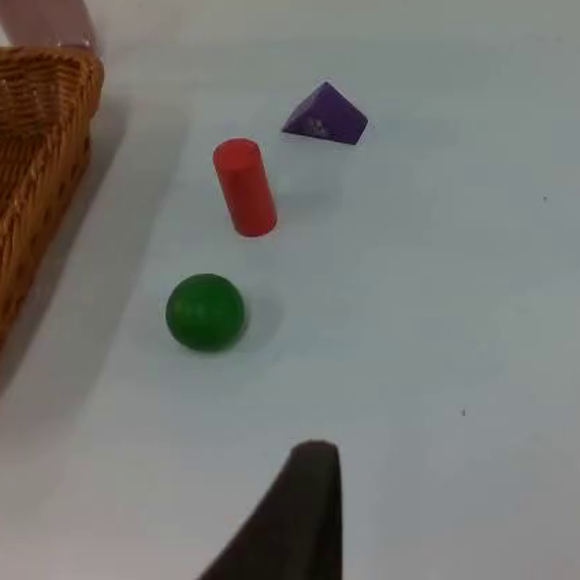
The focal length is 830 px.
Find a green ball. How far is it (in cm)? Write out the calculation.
Pixel: (205, 307)
Opposite edges: (166, 312), (244, 312)
Size in pixels = 244 − 166 = 78 px
Physical size ≈ 4.3 cm
Distance from the camera = focal length × physical size ÷ size in pixels = 830 × 4.3 ÷ 78 = 45.8 cm
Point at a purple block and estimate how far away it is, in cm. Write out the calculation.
Pixel: (324, 115)
Opposite edges: (301, 102), (345, 143)
Size in pixels = √((345 − 301)² + (143 − 102)²) = 60 px
Physical size ≈ 4.2 cm
Distance from the camera = focal length × physical size ÷ size in pixels = 830 × 4.2 ÷ 60 = 58.1 cm
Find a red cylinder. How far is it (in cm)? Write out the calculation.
Pixel: (238, 166)
Opposite edges: (231, 140), (260, 234)
Size in pixels = √((260 − 231)² + (234 − 140)²) = 98 px
Physical size ≈ 6.4 cm
Distance from the camera = focal length × physical size ÷ size in pixels = 830 × 6.4 ÷ 98 = 54.2 cm
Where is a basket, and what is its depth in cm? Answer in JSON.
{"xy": [17, 107], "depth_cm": 60.4}
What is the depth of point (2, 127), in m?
0.62
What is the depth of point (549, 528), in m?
0.40
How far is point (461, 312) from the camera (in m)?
0.49
